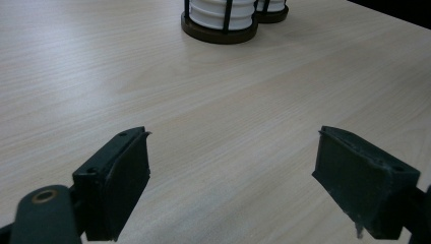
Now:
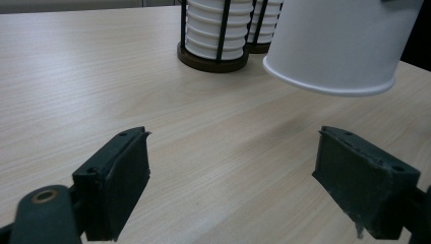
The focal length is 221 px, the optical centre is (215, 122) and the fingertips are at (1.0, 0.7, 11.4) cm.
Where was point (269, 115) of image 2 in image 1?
[280, 88]
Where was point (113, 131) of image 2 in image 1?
[114, 106]
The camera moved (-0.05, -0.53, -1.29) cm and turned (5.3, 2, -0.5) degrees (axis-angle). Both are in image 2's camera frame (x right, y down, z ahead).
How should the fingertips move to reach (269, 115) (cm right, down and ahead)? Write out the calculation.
In image 1: (280, 88)
Lens distortion: small
With the camera's turn undone = (280, 88) rotated by (-5.3, -2, 0.5) degrees = (271, 109)
Parallax in y = 109 - 115 = -6 px, too small to triangulate
Estimated depth ~ 24.3 cm
Right of the camera = (x - centre x) * depth / focal length = (269 - 215) * 24.3 / 221 = 5.9 cm
Down from the camera = (y - centre y) * depth / focal length = (115 - 122) * 24.3 / 221 = -0.8 cm
From the fingertips = (right, down, depth) - fingertips = (5.9, -0.8, 24.3) - (1.0, 0.7, 11.4) = (4.9, -1.5, 12.9) cm
Is that point where the fingertips would close? no
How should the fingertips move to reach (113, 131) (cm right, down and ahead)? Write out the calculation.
In image 1: (114, 106)
Lens distortion: small
With the camera's turn undone = (114, 106) rotated by (-5.3, -2, 0.5) degrees = (105, 125)
Parallax in x = 105 - 113 = -8 px, too small to triangulate
Estimated depth ~ 19.6 cm
Right of the camera = (x - centre x) * depth / focal length = (113 - 215) * 19.6 / 221 = -9.0 cm
Down from the camera = (y - centre y) * depth / focal length = (131 - 122) * 19.6 / 221 = 0.8 cm
From the fingertips = (right, down, depth) - fingertips = (-9.0, 0.8, 19.6) - (1.0, 0.7, 11.4) = (-10.0, 0.1, 8.2) cm
Is that point where the fingertips would close? no
